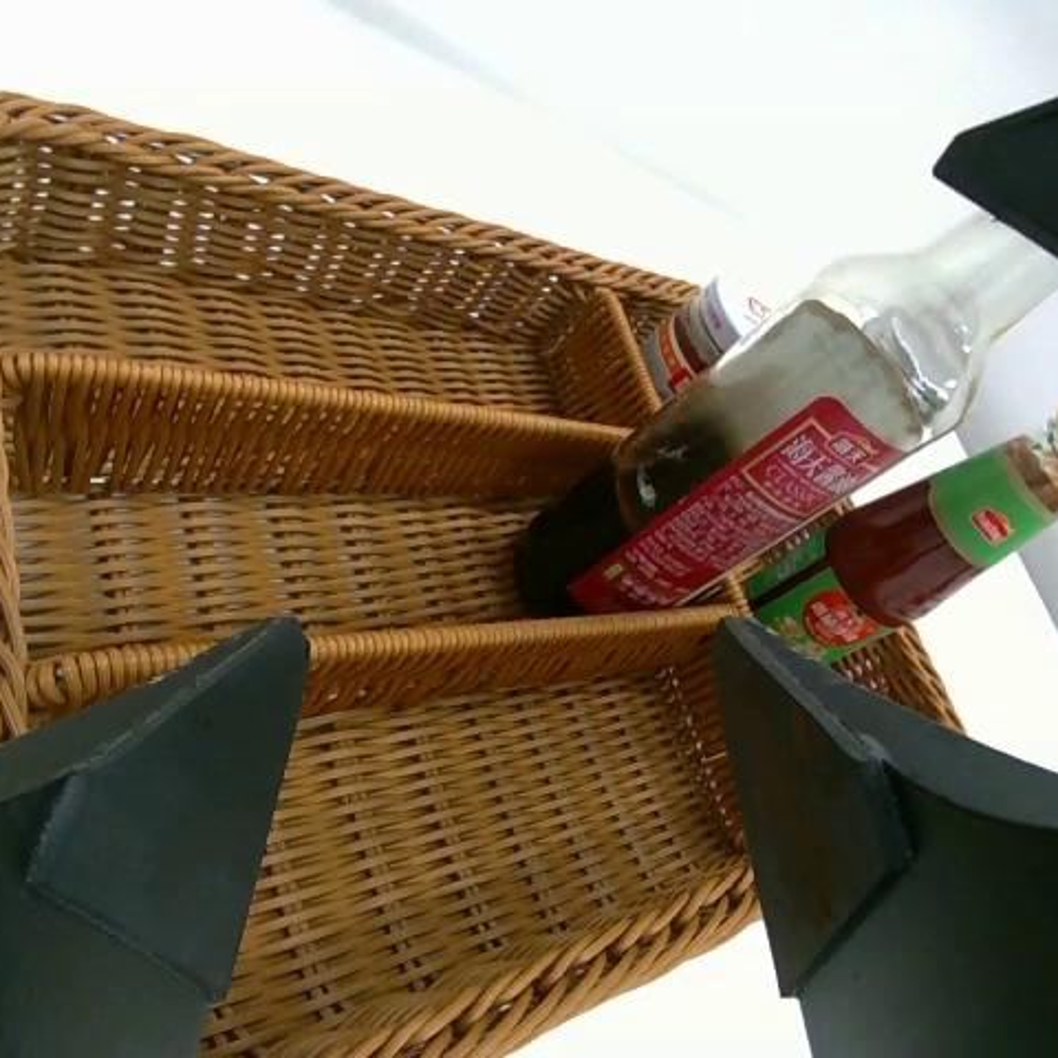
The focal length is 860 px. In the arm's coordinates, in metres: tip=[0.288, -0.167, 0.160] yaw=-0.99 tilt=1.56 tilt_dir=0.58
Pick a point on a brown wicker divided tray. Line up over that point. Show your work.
Brown wicker divided tray: pixel (232, 386)
Where the gripper would land: (229, 853)
Offset right in the picture ≈ -0.045 m
Offset up in the picture ≈ 0.111 m
Picture right, in the arm's axes = (cos(yaw), sin(yaw)) = (cos(-0.99), sin(-0.99)) = (0.549, -0.836)
Picture up, in the arm's axes = (-sin(yaw), cos(yaw)) = (0.836, 0.549)
Move = offset right × picture right + offset up × picture up = -0.045 × (0.549, -0.836) + 0.111 × (0.836, 0.549) = (0.068, 0.099) m
New position = tip + move = (0.288, -0.167) + (0.068, 0.099) = (0.356, -0.068) m
Distance to move = √(0.068² + 0.099²) = 0.120 m
Lined up to begin with (within 0.02 m)? 0.120 ≥ 0.02, so no
